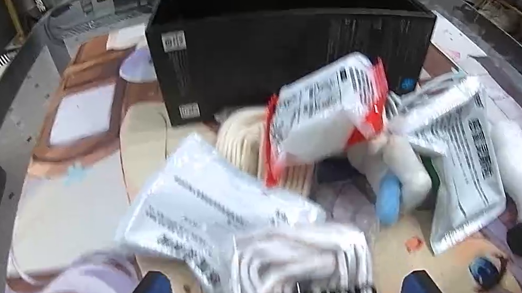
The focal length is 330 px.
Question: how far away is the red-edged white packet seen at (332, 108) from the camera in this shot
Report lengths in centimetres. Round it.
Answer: 13

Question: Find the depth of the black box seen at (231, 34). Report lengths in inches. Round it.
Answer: 6

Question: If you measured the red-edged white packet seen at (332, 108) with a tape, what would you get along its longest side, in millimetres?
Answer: 63

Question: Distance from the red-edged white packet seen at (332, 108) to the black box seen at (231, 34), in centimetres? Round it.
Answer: 8

